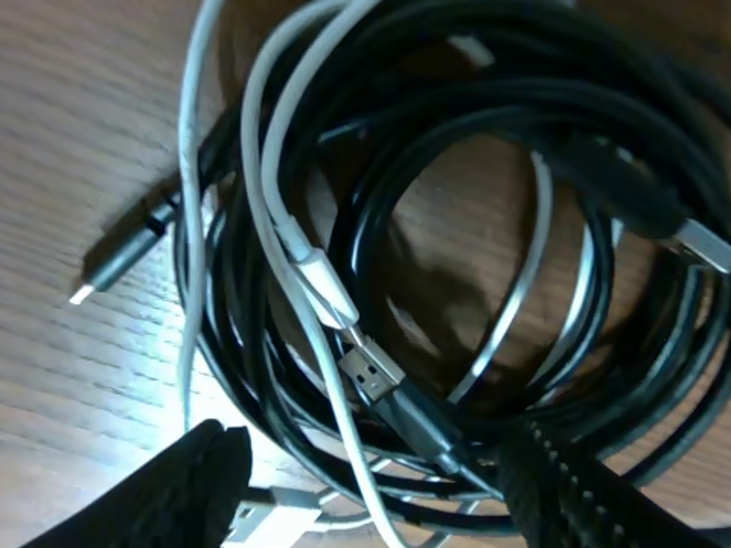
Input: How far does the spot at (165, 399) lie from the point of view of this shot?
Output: 5.4 inches
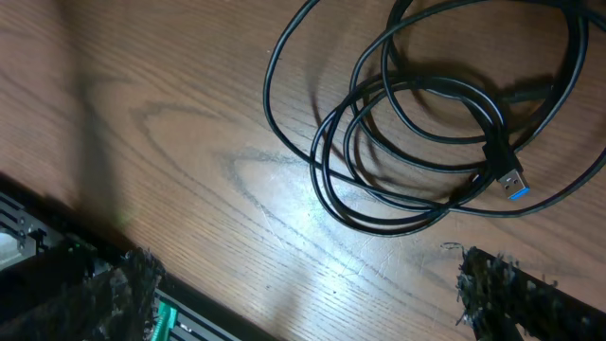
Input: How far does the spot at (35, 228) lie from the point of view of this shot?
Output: 14.9 inches
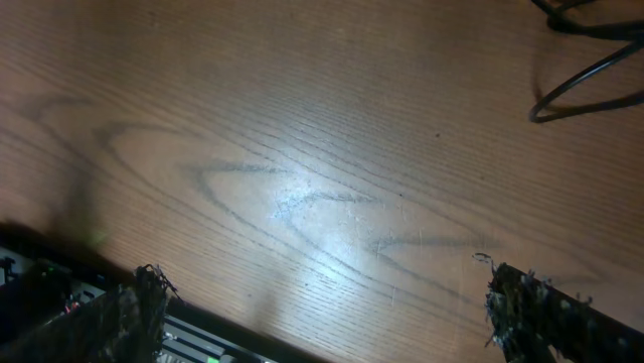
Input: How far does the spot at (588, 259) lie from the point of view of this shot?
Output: 10.6 inches
